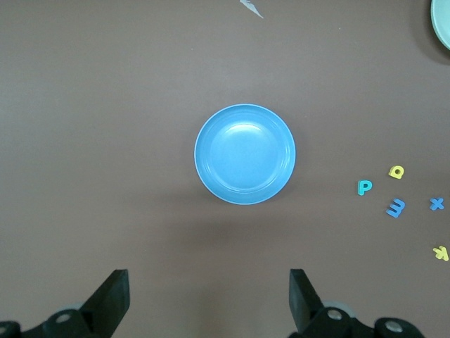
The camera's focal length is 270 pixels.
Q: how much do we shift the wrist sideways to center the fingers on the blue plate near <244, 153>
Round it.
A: Right by 0.04 m.
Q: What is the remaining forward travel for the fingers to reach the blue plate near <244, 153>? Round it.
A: 0.39 m.
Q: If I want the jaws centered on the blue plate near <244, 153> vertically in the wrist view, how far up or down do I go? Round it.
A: Up by 0.07 m.
